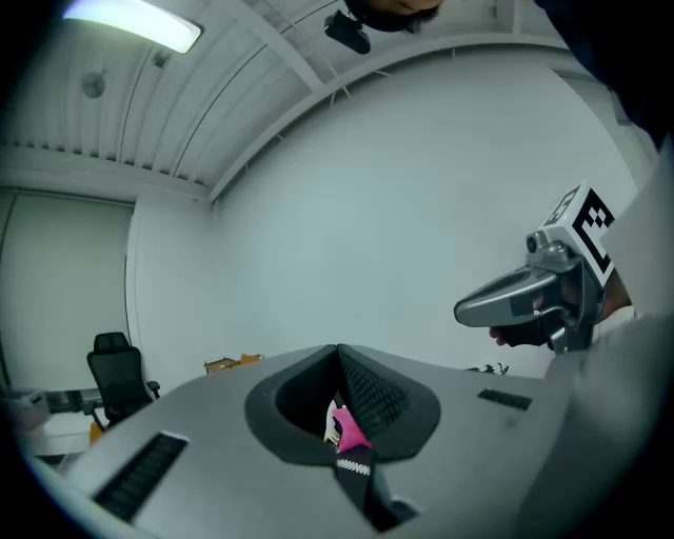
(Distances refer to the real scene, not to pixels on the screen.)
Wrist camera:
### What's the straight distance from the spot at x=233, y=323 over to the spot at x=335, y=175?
78 inches.

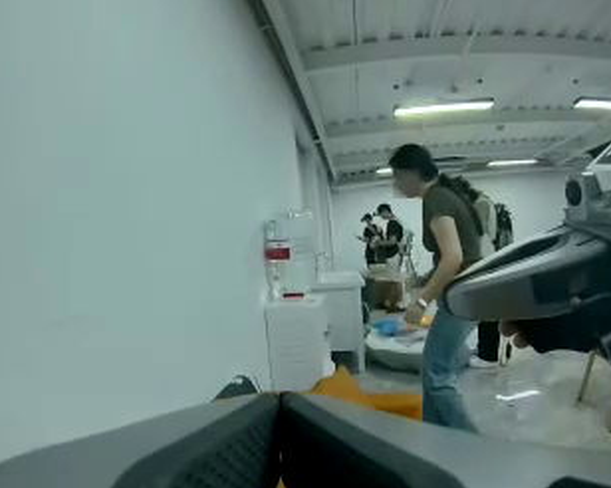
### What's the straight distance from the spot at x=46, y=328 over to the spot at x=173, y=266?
17 inches.

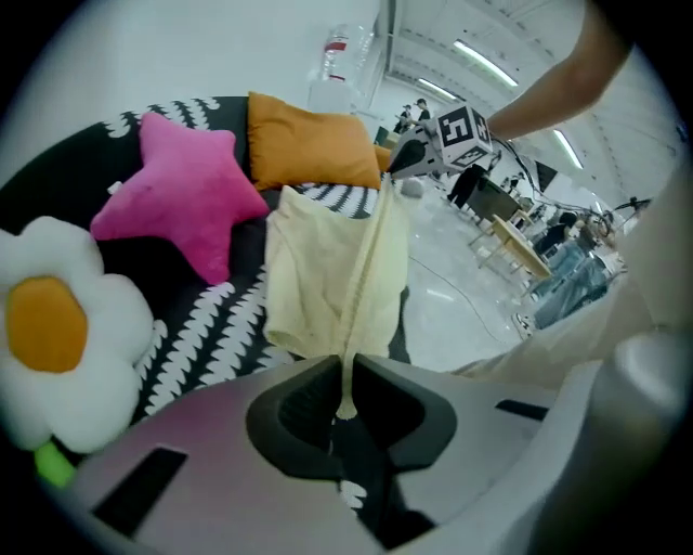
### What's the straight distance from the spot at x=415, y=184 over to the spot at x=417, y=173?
77 inches.

